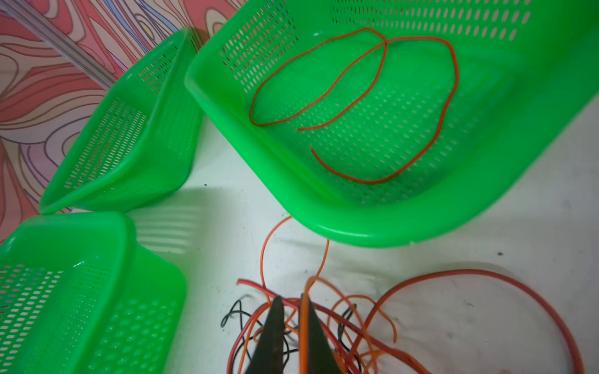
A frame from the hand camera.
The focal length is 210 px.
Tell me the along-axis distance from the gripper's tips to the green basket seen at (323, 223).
2.2 cm or so.

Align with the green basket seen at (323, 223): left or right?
Looks like right.

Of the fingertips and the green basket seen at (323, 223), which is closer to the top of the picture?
The green basket seen at (323, 223) is closer to the top edge than the fingertips.

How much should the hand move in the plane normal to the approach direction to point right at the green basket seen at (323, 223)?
You'd move 1.9 cm right and 2.7 cm up.

